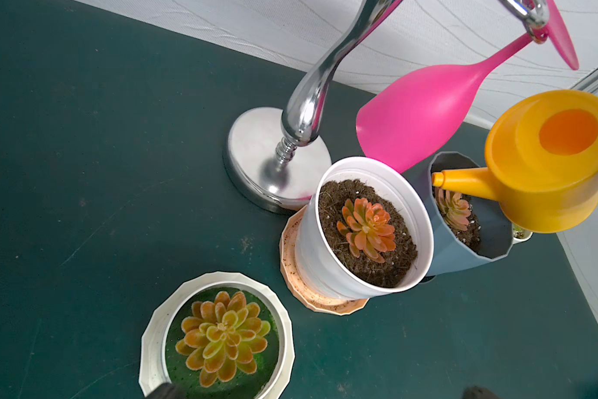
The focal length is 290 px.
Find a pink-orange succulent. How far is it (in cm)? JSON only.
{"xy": [453, 208], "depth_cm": 34.9}
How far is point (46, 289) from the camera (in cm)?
24.3
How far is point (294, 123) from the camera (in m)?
0.323
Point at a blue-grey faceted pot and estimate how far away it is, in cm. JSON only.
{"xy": [451, 259], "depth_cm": 32.6}
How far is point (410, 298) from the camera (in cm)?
41.0
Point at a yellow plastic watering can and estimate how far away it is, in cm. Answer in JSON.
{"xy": [548, 165], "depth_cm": 24.3}
